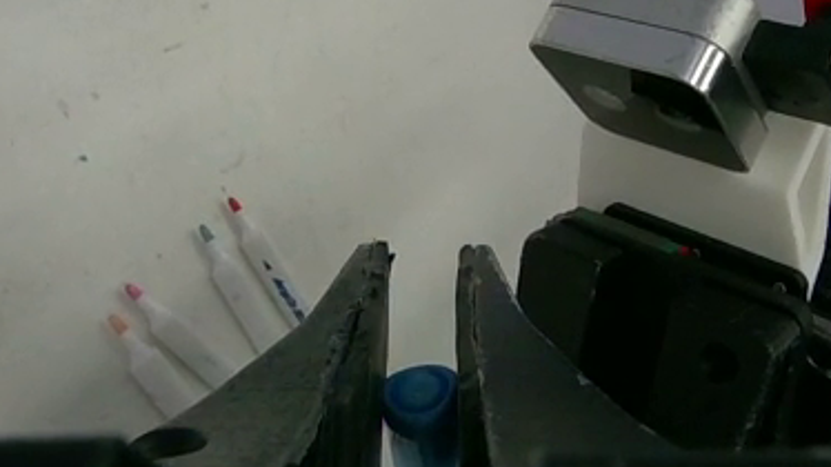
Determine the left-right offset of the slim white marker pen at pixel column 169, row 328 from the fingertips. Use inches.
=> 4.5 left
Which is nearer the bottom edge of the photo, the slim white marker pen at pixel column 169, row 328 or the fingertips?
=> the slim white marker pen at pixel column 169, row 328
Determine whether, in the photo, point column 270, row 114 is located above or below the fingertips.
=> above
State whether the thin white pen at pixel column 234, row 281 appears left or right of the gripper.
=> left
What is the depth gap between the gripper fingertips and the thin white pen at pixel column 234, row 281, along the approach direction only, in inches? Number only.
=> 4.4
